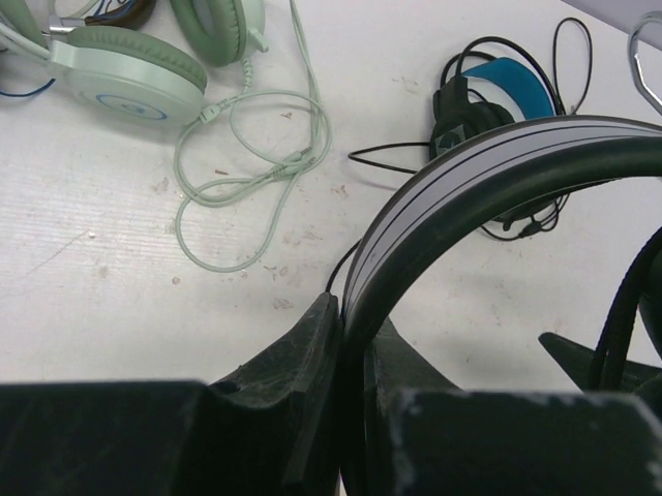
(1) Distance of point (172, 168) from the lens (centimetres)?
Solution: 43 cm
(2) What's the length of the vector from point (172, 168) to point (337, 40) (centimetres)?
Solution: 23 cm
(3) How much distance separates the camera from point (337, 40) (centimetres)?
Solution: 50 cm
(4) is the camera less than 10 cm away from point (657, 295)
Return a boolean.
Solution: false
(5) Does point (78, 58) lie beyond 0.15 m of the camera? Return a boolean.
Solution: true
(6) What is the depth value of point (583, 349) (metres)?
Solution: 0.34 m
